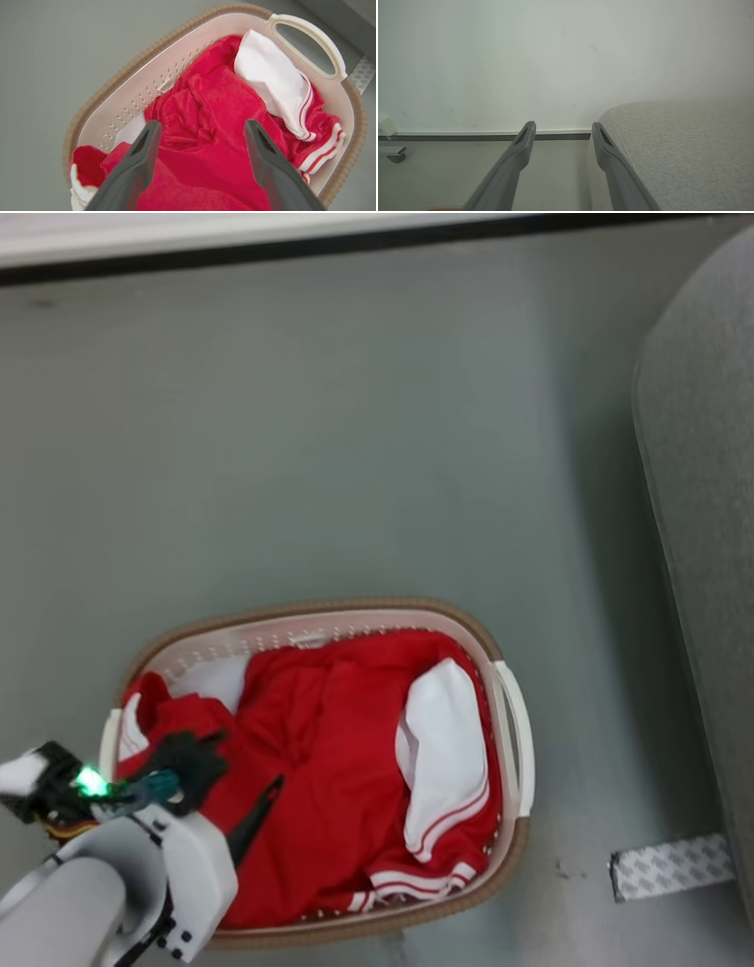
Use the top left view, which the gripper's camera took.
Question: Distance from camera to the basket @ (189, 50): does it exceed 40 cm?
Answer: no

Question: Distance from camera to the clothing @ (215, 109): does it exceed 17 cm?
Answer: yes

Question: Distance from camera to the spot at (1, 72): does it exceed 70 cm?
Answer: no

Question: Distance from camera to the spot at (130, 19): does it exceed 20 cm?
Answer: yes

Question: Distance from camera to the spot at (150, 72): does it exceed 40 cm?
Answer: no

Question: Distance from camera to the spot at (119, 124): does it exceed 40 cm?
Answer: no

